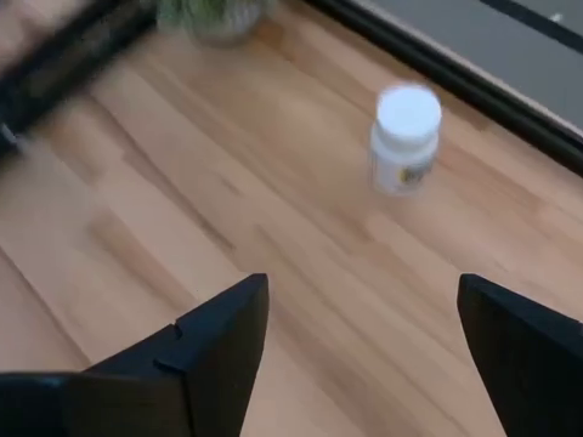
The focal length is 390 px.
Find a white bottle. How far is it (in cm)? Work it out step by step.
Pixel: (405, 131)
Edge pixels: (372, 135), (437, 143)
Apparent size = sqrt((437 - 372)^2 + (143 - 135)^2) = 65 px
True size ≈ 4.6 cm
Depth = focal length * true size / apparent size = 390 * 4.6 / 65 = 27.6 cm
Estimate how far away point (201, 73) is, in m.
0.411
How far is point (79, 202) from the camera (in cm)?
37.1
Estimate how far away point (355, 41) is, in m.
0.407
